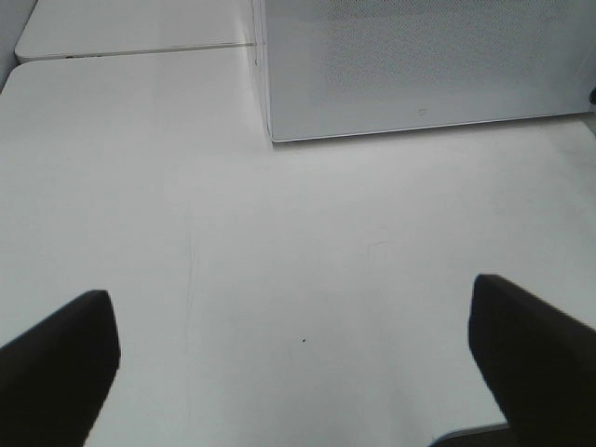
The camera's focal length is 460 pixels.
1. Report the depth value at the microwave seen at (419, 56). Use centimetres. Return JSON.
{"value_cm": 47.1}
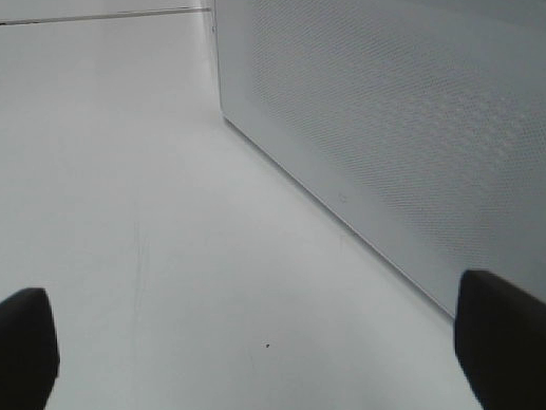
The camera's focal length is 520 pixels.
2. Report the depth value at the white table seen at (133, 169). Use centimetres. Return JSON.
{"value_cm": 49.8}
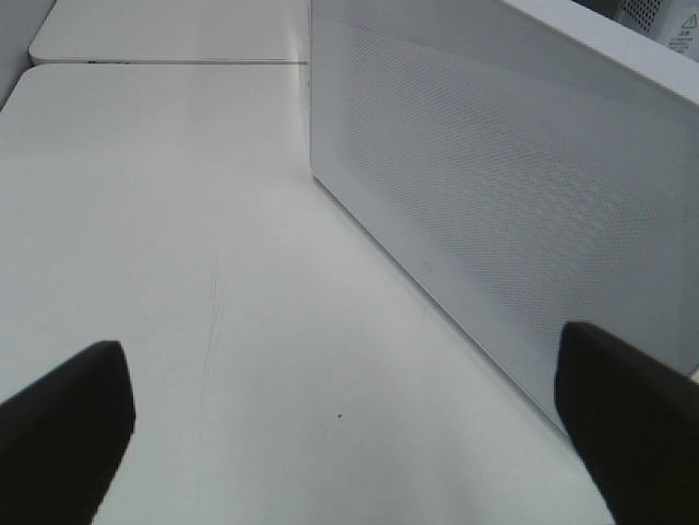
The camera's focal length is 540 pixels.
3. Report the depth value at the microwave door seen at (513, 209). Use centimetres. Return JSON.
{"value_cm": 32.3}
